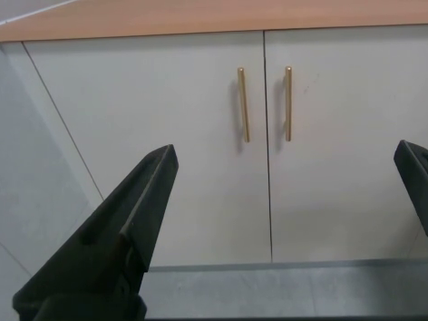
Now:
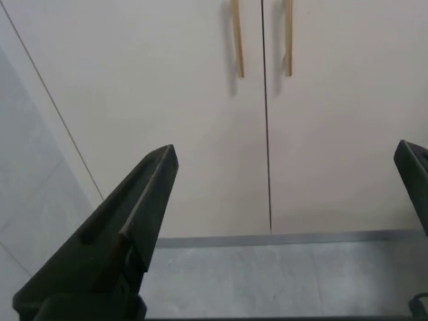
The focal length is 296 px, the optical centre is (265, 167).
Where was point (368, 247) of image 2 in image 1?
[361, 272]
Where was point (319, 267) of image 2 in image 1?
[316, 291]
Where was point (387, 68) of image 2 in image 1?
[374, 131]
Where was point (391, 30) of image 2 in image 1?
[376, 103]
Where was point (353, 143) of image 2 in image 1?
[345, 189]
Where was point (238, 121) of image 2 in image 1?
[244, 173]
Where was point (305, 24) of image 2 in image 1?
[302, 99]
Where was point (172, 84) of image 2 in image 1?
[186, 144]
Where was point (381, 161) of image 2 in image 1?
[370, 203]
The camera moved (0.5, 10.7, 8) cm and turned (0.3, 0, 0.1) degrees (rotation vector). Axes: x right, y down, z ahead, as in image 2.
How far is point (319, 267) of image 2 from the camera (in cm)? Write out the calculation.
Match in image 1: (316, 291)
Lens distortion: small
With the camera's turn undone = (316, 291) rotated by (-0.3, 0, -0.1) degrees = (316, 293)
Shift in y = 293 - 267 = 26 px
Pixels from centre = 293 - 167 = 126 px
Depth = (focal length · move down - pixels from centre · move ahead) / shift = (296 · 10.7 - 126 · 8) / 26 = (3167.2 - 1008) / 26 = 2159.2 / 26 = 83.0 cm
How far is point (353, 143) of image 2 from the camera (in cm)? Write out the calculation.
Match in image 1: (345, 189)
Lens distortion: small
With the camera's turn undone = (345, 189) rotated by (-0.3, 0, -0.1) degrees = (345, 190)
Shift in y = 190 - 143 = 47 px
Pixels from centre = 190 - 167 = 23 px
Depth = (focal length · move down - pixels from centre · move ahead) / shift = (296 · 10.7 - 23 · 8) / 47 = (3167.2 - 184) / 47 = 2983.2 / 47 = 63.5 cm
